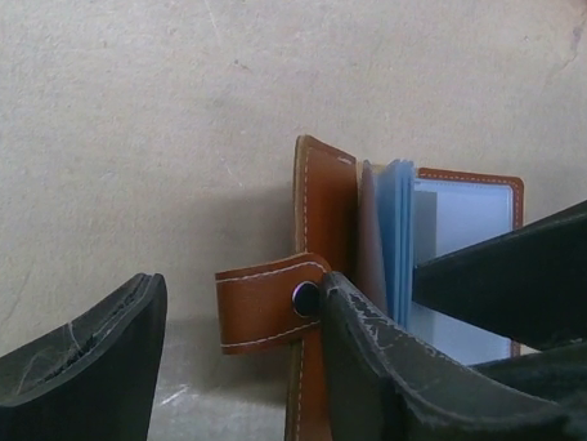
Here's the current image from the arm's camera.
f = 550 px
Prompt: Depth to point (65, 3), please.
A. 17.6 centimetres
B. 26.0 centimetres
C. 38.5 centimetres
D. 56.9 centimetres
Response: A

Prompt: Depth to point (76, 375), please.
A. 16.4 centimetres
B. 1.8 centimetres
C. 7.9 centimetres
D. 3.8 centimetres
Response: C

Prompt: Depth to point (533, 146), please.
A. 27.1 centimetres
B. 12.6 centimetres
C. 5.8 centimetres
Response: A

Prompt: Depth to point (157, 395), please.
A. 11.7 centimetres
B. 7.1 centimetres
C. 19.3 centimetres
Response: C

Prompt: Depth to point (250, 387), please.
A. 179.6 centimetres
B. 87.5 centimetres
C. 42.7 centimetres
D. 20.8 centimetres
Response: D

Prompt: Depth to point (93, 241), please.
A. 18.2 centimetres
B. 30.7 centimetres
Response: A

